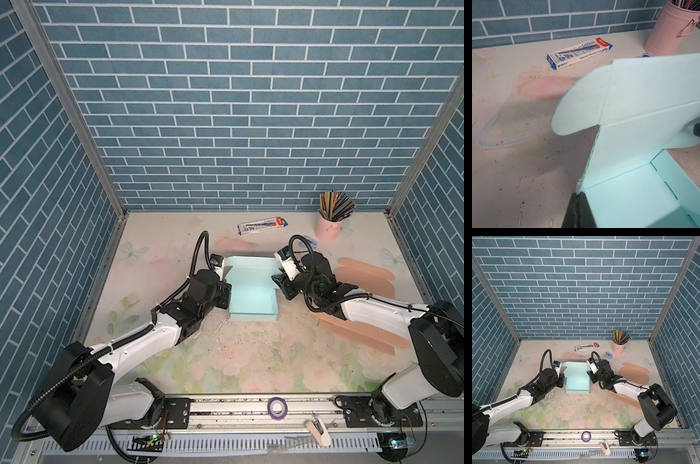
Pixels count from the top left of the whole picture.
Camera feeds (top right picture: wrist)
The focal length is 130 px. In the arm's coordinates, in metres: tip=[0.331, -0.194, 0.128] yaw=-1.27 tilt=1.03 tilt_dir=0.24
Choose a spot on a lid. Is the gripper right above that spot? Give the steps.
Lid: at (656, 89)
Where the gripper would land: (568, 205)
Gap right in the image ≈ 0.047 m
Gap up in the image ≈ 0.053 m
Image right, in the arm's axes = (cos(yaw), sin(yaw)) = (cos(-1.27), sin(-1.27)) = (0.296, -0.955)
Image up, in the arm's axes = (-sin(yaw), cos(yaw)) = (0.955, 0.296)
Move = gap right × image right + gap up × image up = 0.047 × (0.296, -0.955) + 0.053 × (0.955, 0.296) = (0.065, -0.029) m
Target = tip + move = (0.331, -0.194) + (0.065, -0.029) = (0.396, -0.223) m
Length of the move = √(0.065² + (-0.029)²) = 0.071 m
Lined up (within 0.02 m)? 0.071 ≥ 0.02, so no
